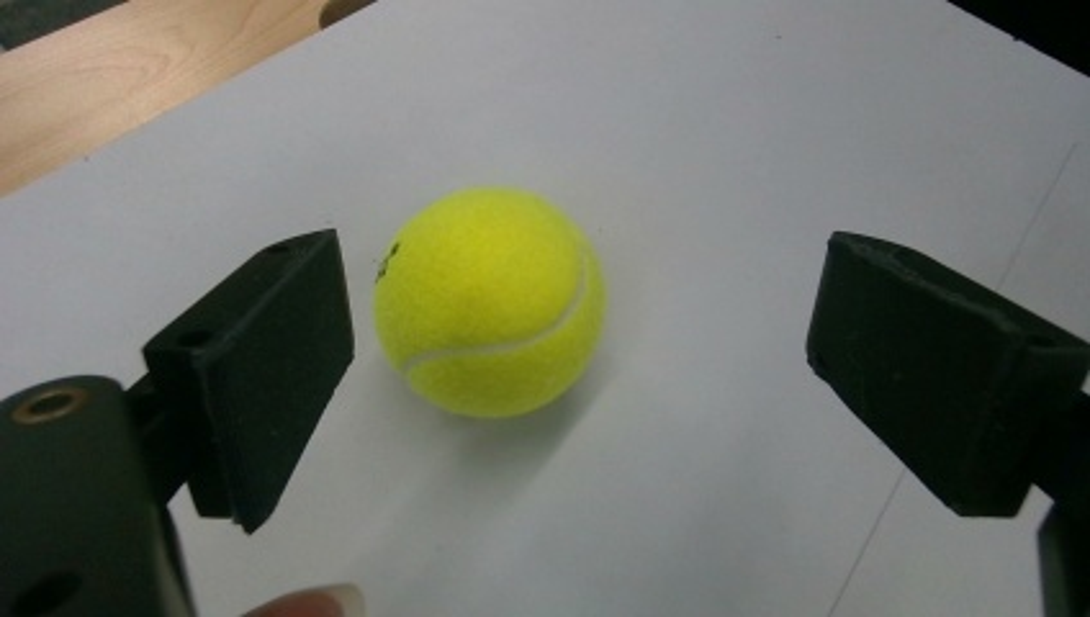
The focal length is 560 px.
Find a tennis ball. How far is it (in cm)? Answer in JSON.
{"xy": [489, 286], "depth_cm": 13.4}
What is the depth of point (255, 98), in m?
0.232
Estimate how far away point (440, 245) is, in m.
0.138
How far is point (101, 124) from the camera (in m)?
0.244
